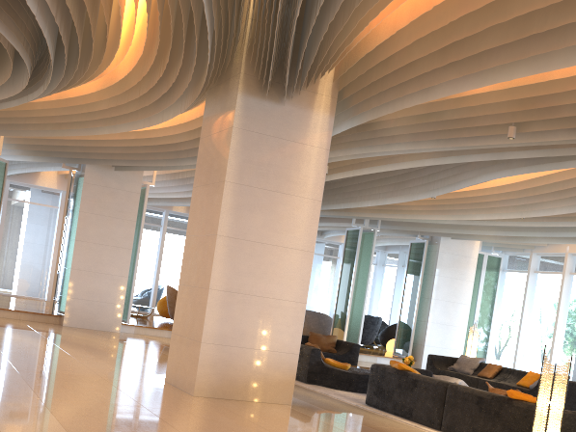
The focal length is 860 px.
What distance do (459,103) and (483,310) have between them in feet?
46.1

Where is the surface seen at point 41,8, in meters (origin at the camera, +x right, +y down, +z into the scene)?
(-2.33, -1.95, 8.52)

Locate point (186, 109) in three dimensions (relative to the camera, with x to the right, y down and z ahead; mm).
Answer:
(-1349, -1407, 11778)

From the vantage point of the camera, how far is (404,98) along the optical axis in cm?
949

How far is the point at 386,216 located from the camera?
785 inches

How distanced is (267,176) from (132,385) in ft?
9.55

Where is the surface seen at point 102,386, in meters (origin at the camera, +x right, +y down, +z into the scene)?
(-2.07, 1.90, 9.48)

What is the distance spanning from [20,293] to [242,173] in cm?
1744

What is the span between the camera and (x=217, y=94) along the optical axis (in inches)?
424

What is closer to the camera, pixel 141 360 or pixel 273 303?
pixel 273 303

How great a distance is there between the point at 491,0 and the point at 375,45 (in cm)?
203

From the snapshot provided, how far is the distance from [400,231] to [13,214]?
11.4 meters

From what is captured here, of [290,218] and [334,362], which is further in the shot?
[334,362]

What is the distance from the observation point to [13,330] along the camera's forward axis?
50.7 ft

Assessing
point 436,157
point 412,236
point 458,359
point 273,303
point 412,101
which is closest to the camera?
point 412,101

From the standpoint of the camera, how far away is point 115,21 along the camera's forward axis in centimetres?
1155

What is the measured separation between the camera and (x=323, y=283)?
2951 cm

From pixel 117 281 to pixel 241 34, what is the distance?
9.97 meters

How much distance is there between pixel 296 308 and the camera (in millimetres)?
10260

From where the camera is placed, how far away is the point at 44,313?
18.7 metres

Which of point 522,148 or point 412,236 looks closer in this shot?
point 522,148

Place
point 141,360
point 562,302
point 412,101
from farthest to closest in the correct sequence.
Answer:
1. point 562,302
2. point 141,360
3. point 412,101

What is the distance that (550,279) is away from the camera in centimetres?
2210
